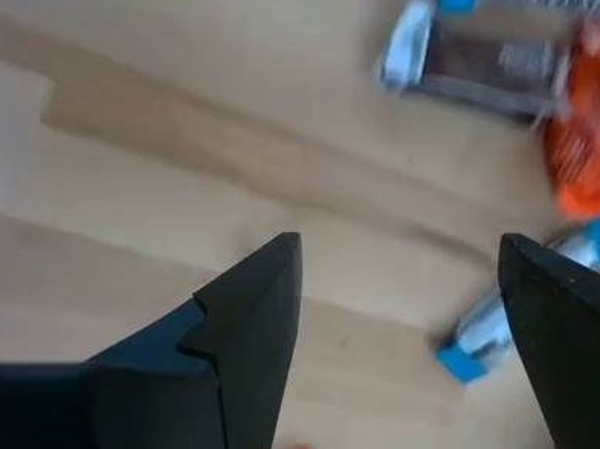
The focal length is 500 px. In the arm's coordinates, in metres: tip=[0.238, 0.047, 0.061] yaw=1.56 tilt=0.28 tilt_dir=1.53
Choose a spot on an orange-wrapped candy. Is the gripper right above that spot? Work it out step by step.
Orange-wrapped candy: at (585, 136)
Spot straight below the gripper: (340, 157)
Offset right in the picture ≈ 0.091 m
Offset up in the picture ≈ 0.003 m
Picture right, in the arm's axes = (cos(yaw), sin(yaw)) = (cos(1.56), sin(1.56)) = (0.011, 1.000)
Picture up, in the arm's axes = (-sin(yaw), cos(yaw)) = (-1.000, 0.011)
Move = offset right * picture right + offset up * picture up = 0.091 * (0.011, 1.000) + 0.003 * (-1.000, 0.011) = (-0.002, 0.091) m
Goal = tip + move = (0.238, 0.047) + (-0.002, 0.091) = (0.236, 0.138) m
Distance to move = sqrt((-0.002)^2 + 0.091^2) = 0.091 m
Lined up (within 0.02 m)? 0.091 >= 0.02, so no
